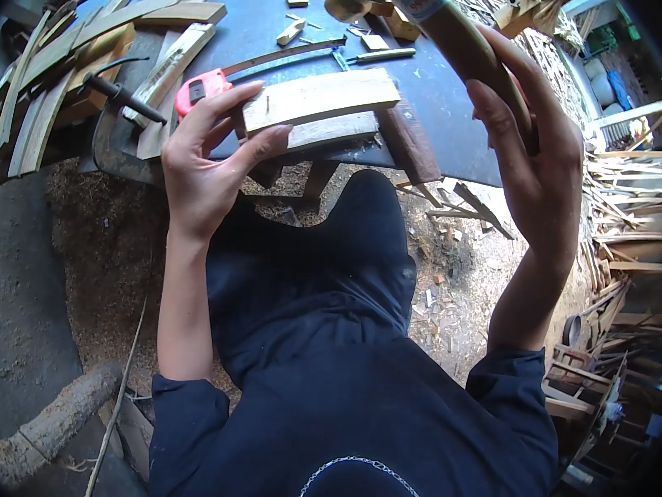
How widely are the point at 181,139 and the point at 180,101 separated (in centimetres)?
11.7

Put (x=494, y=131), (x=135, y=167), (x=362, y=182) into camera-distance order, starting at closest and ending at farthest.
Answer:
1. (x=494, y=131)
2. (x=135, y=167)
3. (x=362, y=182)

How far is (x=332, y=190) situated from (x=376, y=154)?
2.321 feet

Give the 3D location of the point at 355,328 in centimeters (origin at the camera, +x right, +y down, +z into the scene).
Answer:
(4.2, 13.6, 41.8)

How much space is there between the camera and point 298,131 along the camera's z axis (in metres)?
0.253

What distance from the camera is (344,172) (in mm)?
995

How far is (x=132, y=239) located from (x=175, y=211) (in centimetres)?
87.9

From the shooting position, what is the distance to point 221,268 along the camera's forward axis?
407 mm

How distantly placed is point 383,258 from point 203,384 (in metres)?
0.374

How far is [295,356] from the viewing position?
0.359 metres

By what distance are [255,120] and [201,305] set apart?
0.206 metres

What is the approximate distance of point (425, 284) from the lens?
1.106 metres

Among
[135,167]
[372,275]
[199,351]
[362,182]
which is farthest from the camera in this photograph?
[362,182]

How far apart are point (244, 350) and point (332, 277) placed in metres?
0.199

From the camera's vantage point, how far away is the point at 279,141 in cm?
20.2

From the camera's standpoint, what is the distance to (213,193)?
0.621 feet

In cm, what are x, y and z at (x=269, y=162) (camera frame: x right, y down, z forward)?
(-13.9, -19.9, 55.2)

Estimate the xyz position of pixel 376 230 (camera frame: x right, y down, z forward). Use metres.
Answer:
(0.093, -0.037, 0.514)

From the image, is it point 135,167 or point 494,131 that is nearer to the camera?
point 494,131

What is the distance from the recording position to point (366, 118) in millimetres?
266

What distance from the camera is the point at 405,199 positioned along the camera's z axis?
1.083 metres
